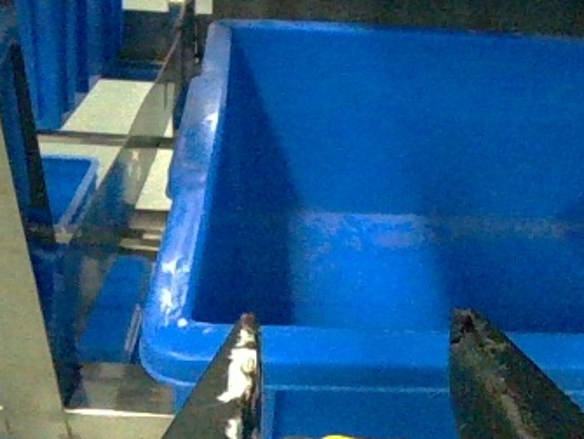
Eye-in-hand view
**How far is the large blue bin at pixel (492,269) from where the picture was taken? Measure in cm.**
56

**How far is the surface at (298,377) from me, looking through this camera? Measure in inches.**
9

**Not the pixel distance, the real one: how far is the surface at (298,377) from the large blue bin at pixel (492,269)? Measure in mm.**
359

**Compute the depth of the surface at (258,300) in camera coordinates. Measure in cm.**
51

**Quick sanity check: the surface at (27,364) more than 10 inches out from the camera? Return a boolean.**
true

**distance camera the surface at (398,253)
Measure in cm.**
57

